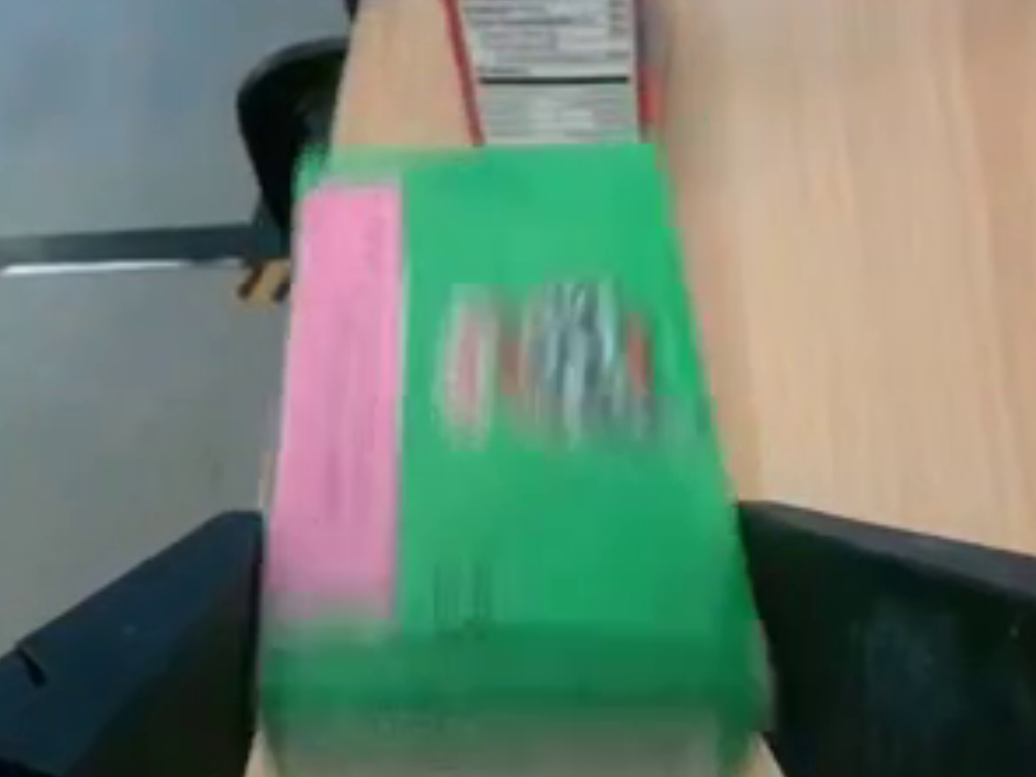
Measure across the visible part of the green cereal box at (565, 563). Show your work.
True span ~ 4.0 cm
Endpoints: (264, 563), (743, 563)
Span in the image = 743 - 264 = 479 px
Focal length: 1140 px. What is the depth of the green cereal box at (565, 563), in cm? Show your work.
Distance from the camera = focal length * true span / span in the image = 1140 * 4.0 / 479 = 9.5 cm
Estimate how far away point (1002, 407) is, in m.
0.23
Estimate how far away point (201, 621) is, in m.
0.08
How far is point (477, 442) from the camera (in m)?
0.10
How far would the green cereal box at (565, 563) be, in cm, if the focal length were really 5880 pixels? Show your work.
Distance from the camera = focal length * true span / span in the image = 5880 * 4.0 / 479 = 49.1 cm
